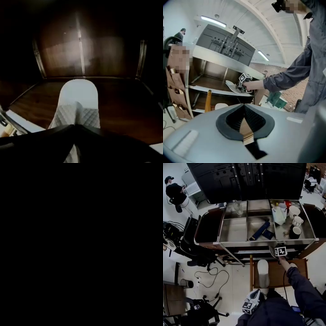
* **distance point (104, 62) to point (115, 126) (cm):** 35.4
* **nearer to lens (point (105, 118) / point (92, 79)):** point (105, 118)
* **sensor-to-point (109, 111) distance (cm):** 19.6
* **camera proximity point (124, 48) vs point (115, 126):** point (115, 126)
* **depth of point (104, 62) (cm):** 40.5
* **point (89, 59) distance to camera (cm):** 42.4
